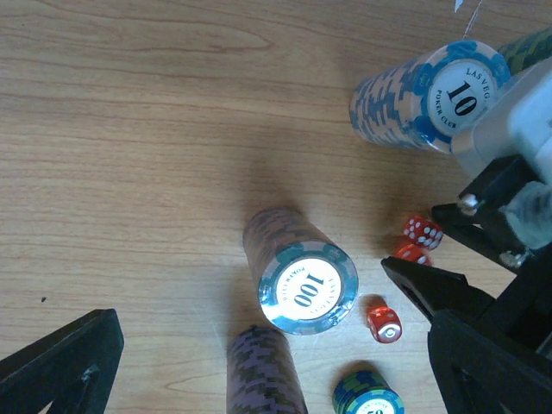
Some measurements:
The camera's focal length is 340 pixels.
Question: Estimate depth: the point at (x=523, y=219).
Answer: 3.4 in.

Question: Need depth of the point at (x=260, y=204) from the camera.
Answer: 7.5 in.

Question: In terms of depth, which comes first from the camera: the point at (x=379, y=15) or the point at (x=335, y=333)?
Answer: The point at (x=379, y=15).

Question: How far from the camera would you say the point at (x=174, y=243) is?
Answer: 7.4 in.

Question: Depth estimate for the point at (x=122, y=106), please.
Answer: 6.7 in.

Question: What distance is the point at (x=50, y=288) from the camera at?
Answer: 7.3 in.

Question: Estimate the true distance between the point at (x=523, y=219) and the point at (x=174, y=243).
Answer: 6.2 in.

